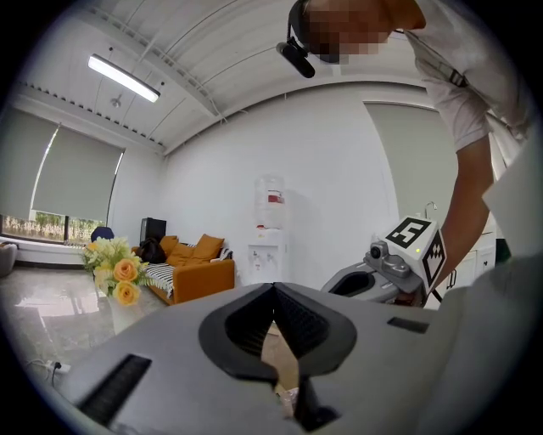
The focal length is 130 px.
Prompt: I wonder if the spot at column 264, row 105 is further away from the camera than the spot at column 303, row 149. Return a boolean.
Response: true

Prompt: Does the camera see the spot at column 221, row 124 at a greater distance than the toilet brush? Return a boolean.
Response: can't see any toilet brush

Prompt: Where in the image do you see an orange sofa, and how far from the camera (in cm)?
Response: column 190, row 271, 91 cm

